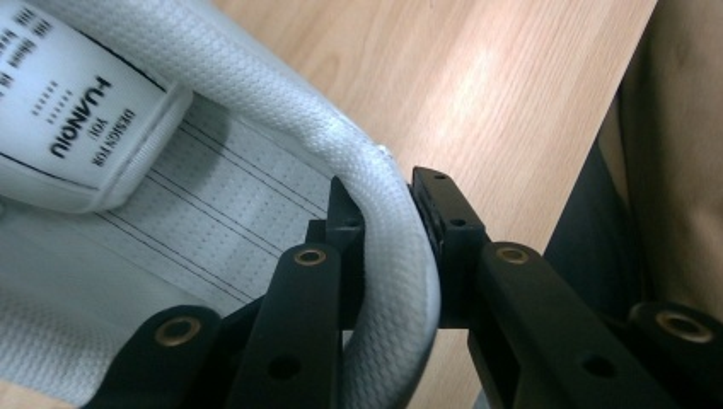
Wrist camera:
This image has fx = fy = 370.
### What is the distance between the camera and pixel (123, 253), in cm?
13.7

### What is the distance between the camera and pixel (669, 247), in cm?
20.8

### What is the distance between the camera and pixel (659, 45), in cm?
21.3

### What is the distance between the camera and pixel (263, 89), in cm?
8.8

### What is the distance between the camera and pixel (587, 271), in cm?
25.2

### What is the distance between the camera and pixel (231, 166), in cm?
14.8

